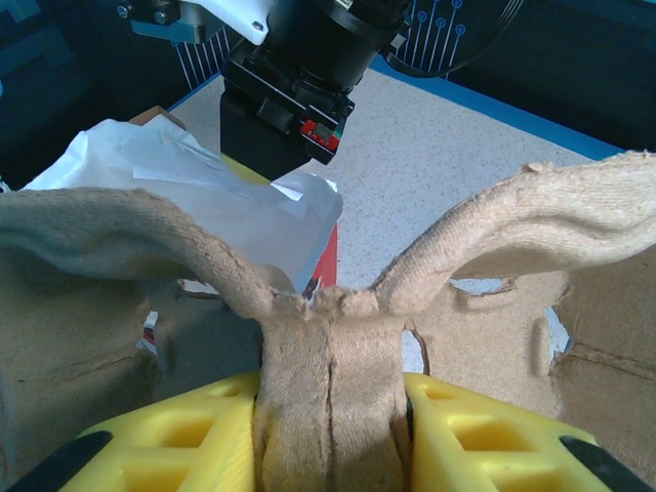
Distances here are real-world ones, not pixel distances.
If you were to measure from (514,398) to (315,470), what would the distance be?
7.3cm

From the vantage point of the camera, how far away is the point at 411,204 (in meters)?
0.587

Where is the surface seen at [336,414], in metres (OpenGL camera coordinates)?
(0.001, -0.028, -0.065)

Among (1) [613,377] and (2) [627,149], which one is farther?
(2) [627,149]

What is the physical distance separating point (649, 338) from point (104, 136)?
33.6 centimetres

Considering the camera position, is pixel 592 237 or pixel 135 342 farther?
pixel 135 342

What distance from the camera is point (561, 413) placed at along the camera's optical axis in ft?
0.385

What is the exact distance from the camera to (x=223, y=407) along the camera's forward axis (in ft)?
0.235

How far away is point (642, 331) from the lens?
0.105 meters

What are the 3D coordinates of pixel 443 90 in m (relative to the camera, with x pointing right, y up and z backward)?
(0.214, 0.288, -0.738)

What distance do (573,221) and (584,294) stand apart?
5.8 centimetres

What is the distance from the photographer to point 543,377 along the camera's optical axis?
4.55 inches

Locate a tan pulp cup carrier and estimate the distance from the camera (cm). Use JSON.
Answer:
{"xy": [533, 215], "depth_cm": 6.5}

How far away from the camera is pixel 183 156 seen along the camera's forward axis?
0.983 ft

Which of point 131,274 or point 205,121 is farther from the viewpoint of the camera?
point 205,121

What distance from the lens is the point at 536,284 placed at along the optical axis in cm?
11.0

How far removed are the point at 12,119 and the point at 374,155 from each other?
0.505 m

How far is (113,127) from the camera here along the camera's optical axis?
297mm
